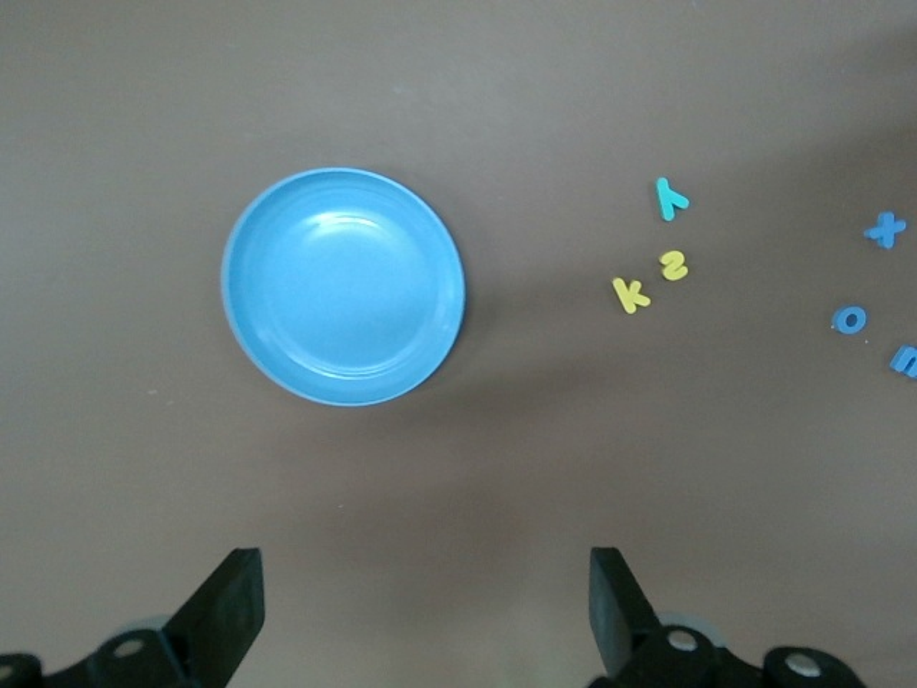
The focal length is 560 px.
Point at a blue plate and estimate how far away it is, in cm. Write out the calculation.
Position in the image: (344, 287)
Edge pixels: (256, 199), (430, 373)
Span in pixels = sqrt((430 - 256)^2 + (373 - 199)^2) = 246 px
Actual span: about 19.7 cm
Depth = focal length * actual span / span in pixels = 560 * 19.7 / 246 = 44.8 cm
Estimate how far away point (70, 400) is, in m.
0.507
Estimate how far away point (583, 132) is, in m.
0.445
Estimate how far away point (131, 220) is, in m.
0.464
